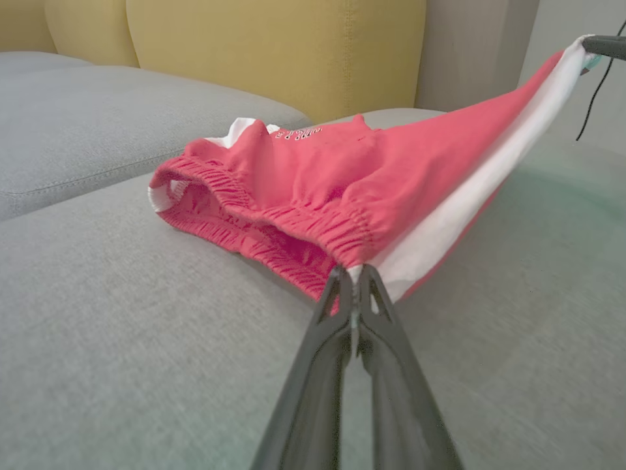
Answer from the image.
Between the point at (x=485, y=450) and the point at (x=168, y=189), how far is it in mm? 223
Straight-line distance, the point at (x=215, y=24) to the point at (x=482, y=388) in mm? 1065
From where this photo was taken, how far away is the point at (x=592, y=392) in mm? 131
